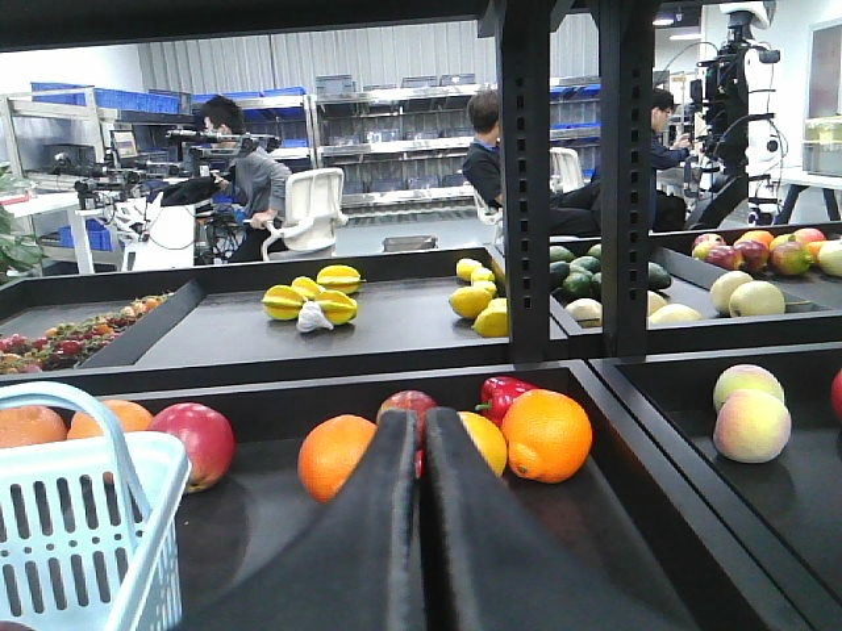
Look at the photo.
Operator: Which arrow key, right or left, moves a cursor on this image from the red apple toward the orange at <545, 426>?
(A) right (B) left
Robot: (A)
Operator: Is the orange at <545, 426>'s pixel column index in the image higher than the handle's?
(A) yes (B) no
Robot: (A)
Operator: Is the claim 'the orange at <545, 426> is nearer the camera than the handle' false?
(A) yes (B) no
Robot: (A)
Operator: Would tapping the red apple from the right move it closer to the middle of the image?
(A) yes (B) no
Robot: (B)
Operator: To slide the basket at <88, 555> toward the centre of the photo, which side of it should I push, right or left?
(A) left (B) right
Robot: (A)
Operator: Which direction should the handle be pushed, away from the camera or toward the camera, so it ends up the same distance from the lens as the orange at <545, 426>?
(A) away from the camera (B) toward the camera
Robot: (A)
